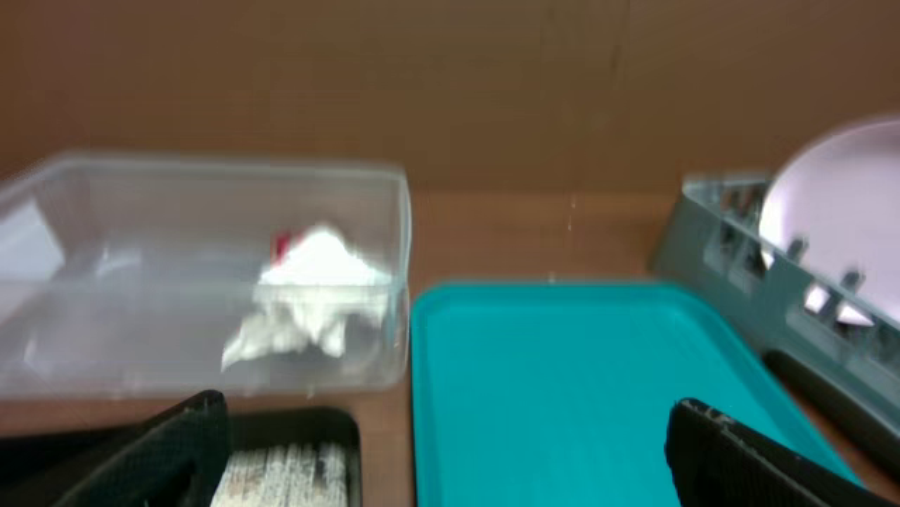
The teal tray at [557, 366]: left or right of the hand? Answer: Right.
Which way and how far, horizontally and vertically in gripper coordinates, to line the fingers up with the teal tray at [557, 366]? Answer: Right 9 cm / down 19 cm.
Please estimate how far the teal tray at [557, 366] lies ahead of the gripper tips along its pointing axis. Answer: ~24 cm.
